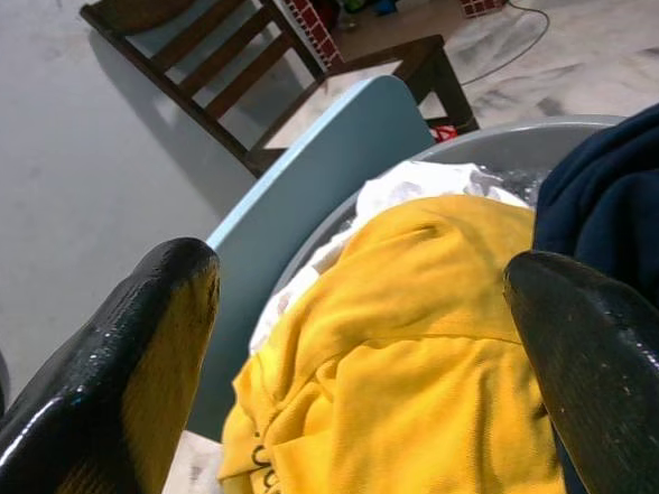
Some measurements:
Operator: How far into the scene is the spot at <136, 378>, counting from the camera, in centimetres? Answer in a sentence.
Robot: Judging by eye, the spot at <136, 378> is 6.3 cm from the camera.
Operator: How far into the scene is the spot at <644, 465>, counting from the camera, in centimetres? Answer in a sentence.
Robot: Judging by eye, the spot at <644, 465> is 6.0 cm from the camera.
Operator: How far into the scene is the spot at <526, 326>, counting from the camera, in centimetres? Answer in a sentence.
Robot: Judging by eye, the spot at <526, 326> is 9.5 cm from the camera.
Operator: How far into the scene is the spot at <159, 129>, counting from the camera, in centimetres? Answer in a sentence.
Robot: Judging by eye, the spot at <159, 129> is 109.1 cm from the camera.
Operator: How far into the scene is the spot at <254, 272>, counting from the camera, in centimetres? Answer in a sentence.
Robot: Judging by eye, the spot at <254, 272> is 39.8 cm from the camera.
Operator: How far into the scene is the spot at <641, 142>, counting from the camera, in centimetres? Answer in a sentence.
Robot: Judging by eye, the spot at <641, 142> is 20.3 cm from the camera.
